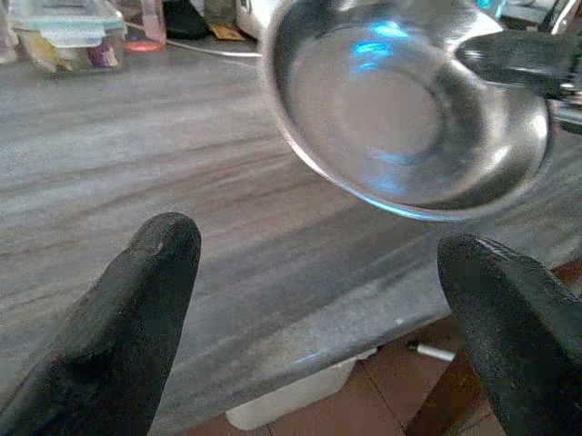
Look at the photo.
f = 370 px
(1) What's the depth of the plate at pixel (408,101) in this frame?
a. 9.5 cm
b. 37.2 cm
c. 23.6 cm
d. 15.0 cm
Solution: c. 23.6 cm
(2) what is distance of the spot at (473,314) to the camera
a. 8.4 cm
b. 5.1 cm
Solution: a. 8.4 cm
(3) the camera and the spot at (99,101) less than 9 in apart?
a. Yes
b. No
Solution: b. No
